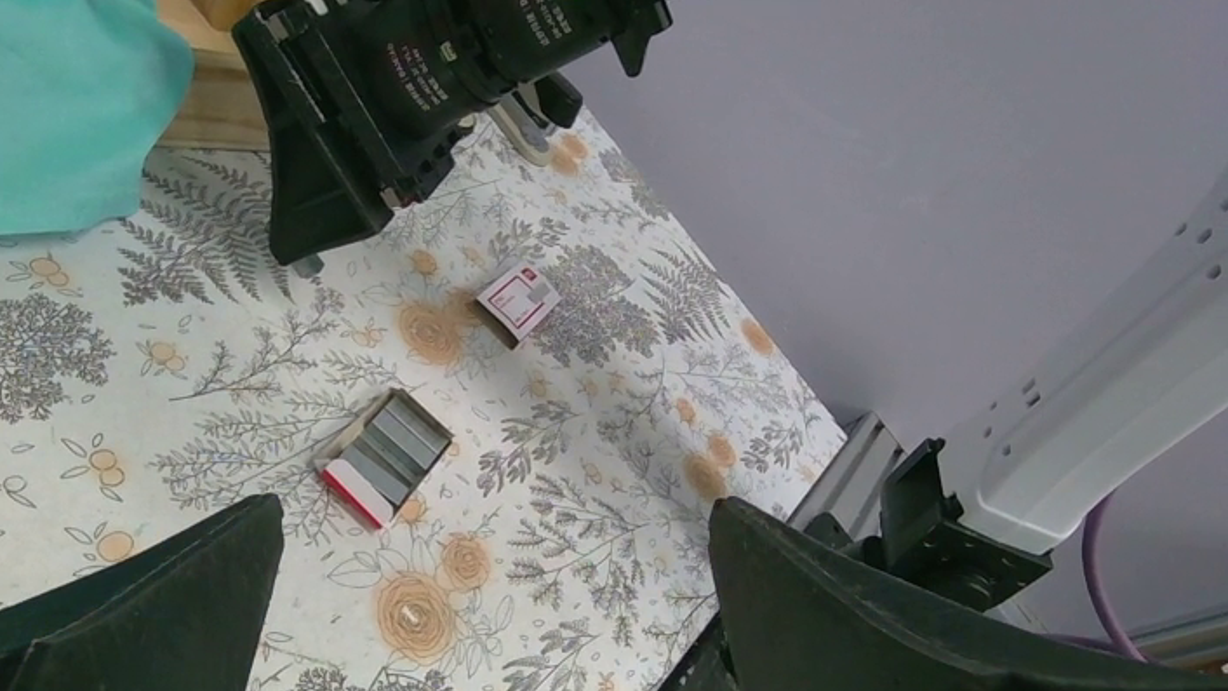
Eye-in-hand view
the small box at column 378, row 460 breadth: 4.5 centimetres
estimated depth of the small box at column 378, row 460: 36.4 centimetres
